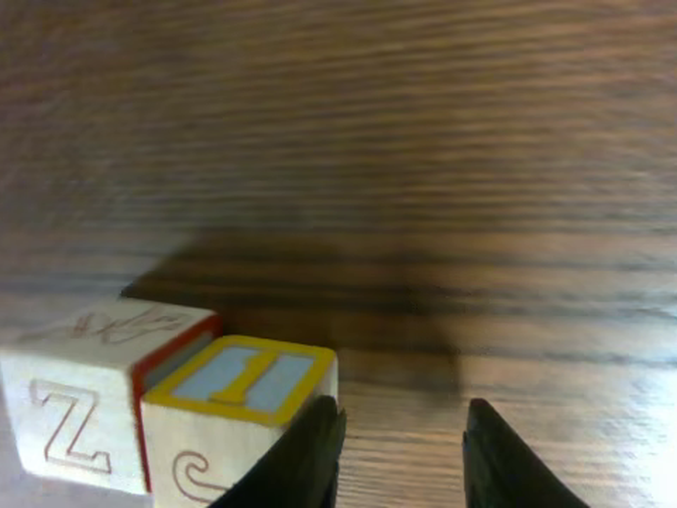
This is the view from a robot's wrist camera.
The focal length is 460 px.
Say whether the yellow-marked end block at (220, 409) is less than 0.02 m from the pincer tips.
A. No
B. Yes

A.

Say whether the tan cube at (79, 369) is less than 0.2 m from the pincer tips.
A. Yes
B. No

A.

